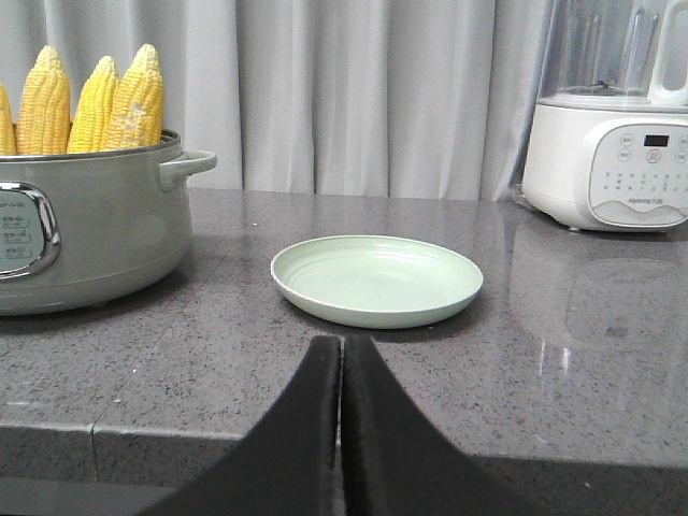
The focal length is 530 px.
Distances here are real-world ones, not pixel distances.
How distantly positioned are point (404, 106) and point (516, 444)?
653 mm

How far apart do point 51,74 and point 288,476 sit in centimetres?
58.8

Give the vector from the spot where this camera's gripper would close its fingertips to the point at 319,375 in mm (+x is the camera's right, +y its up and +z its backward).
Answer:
(-5, 6, 25)

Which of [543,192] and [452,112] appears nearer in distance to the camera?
[543,192]

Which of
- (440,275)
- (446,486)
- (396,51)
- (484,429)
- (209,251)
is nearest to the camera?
(446,486)

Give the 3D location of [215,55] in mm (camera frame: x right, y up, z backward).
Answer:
(-203, 294, -838)

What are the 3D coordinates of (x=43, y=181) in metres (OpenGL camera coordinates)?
(-0.216, 0.044, -0.385)

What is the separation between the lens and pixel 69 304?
1.379 feet

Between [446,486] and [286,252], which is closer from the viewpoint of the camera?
[446,486]

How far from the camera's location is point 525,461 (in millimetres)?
303

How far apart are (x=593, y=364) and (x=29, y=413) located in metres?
0.381

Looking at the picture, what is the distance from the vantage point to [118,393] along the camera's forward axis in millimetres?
342

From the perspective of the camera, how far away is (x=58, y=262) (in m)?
0.399

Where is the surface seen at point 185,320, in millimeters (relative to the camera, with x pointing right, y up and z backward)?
(-131, -65, -440)

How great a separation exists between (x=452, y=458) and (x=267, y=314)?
0.393 m

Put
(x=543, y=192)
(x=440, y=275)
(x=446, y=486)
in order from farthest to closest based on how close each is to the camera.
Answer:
(x=543, y=192) > (x=440, y=275) > (x=446, y=486)

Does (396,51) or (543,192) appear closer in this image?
(543,192)

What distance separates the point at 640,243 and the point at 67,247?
653 millimetres

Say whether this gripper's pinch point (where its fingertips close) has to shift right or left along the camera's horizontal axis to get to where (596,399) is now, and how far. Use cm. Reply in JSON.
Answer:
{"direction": "right", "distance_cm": 16.6}

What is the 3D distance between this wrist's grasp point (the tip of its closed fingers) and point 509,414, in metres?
0.253

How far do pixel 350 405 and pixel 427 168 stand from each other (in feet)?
2.719

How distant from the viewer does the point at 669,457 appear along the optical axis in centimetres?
30.6

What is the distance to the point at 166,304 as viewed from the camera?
0.469 metres

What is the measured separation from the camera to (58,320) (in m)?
0.433

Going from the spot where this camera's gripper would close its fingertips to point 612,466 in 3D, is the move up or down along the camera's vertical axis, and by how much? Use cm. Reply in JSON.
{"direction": "down", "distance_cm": 9.6}

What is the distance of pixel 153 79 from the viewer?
511mm

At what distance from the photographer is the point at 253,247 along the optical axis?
24.47 inches
